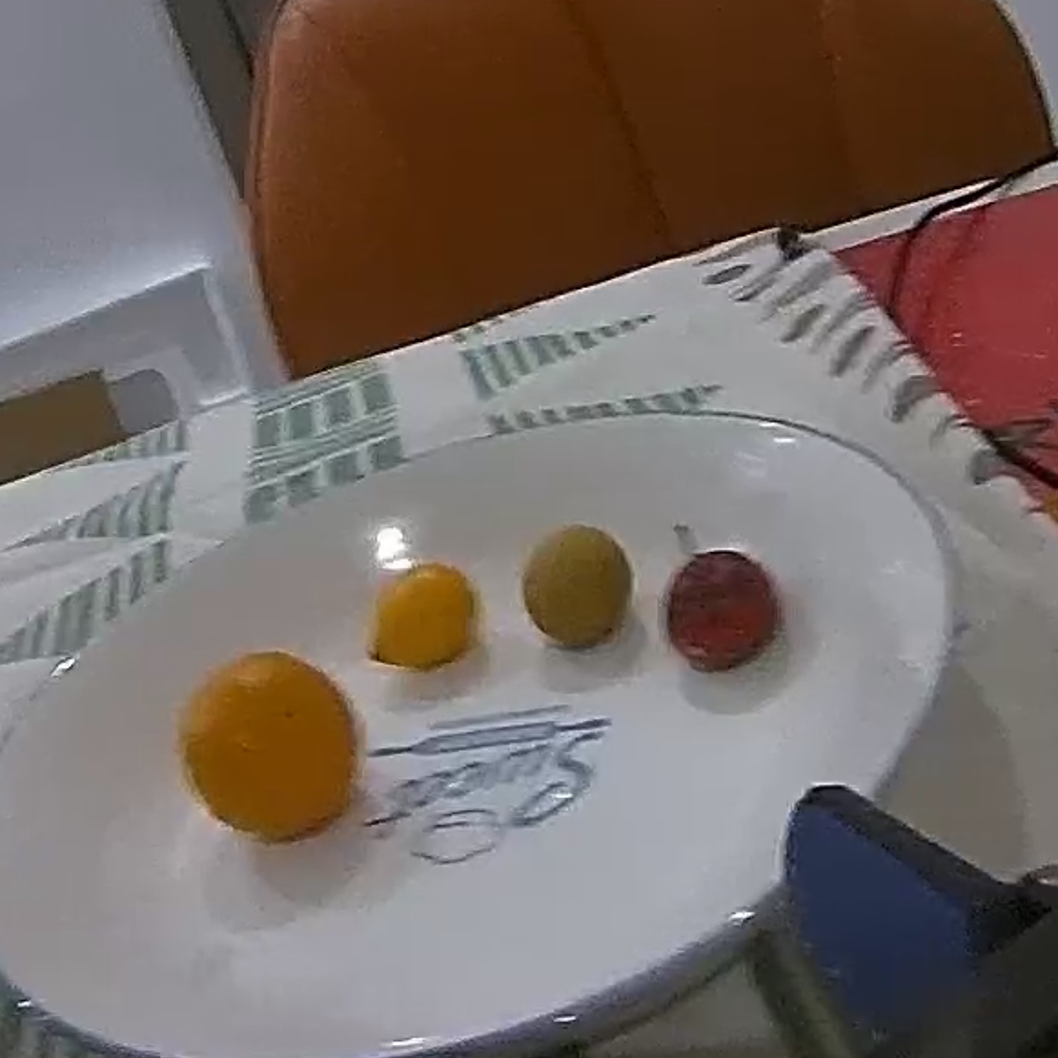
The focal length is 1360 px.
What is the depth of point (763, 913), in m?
0.178
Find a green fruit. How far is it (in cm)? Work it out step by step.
Pixel: (578, 585)
Opposite edges: (577, 527), (577, 649)
Apparent size = 649 - 527 = 122 px
Physical size: about 2.8 cm
Distance from the camera = focal length * physical size / apparent size = 1360 * 2.8 / 122 = 31.2 cm
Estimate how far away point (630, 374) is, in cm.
45.0
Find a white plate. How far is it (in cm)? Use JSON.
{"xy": [558, 840], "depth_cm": 25.6}
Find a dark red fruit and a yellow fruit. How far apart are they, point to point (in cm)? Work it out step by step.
Dark red fruit: at (720, 610), depth: about 27.7 cm
Yellow fruit: at (264, 732), depth: about 27.5 cm
Difference across the image: about 9.8 cm
Depth difference = 27.7 - 27.5 = 0.2 cm
Distance = sqrt(difference across the image^2 + depth difference^2) = sqrt(9.8^2 + 0.2^2) = 9.8 cm
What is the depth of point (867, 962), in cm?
10.7
